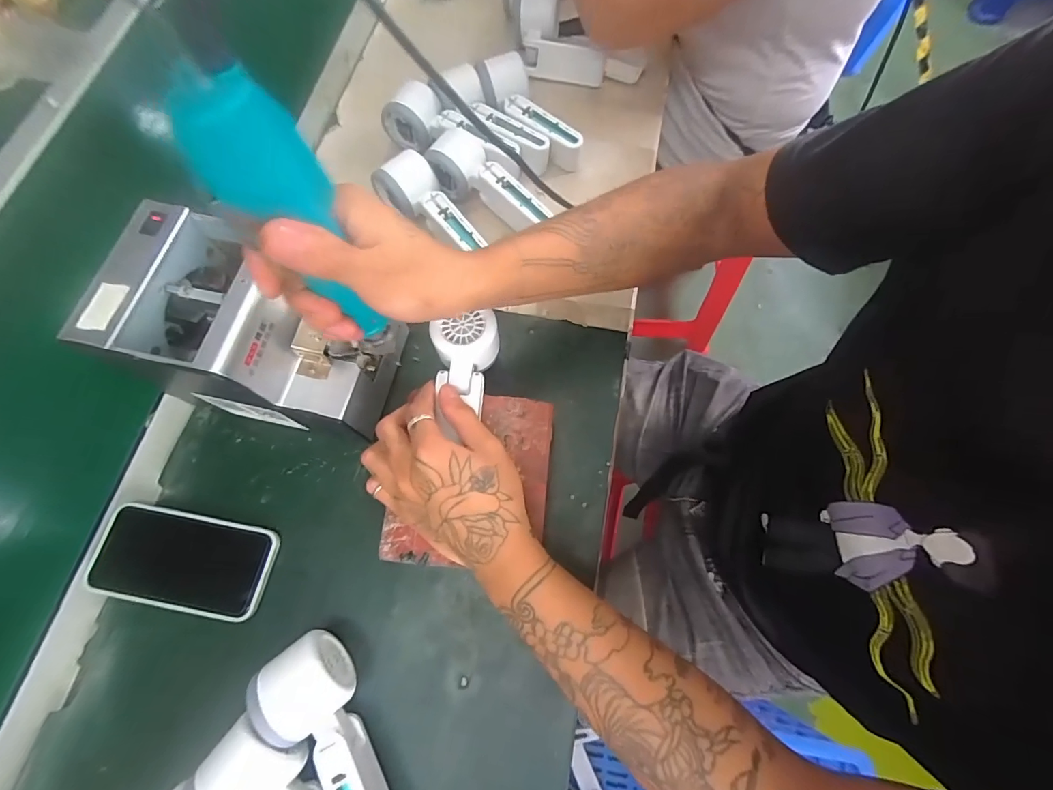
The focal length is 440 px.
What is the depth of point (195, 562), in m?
0.370
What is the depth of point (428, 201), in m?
0.449
